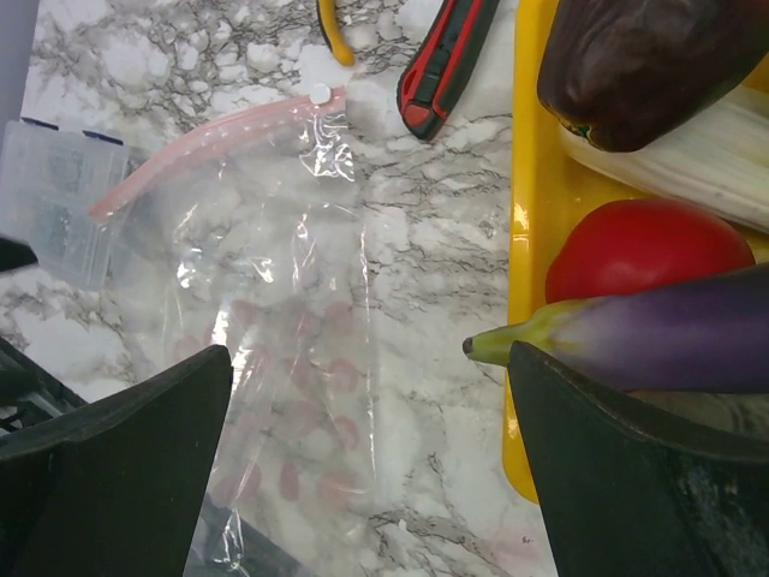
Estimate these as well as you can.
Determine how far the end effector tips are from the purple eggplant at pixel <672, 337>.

3.8 inches

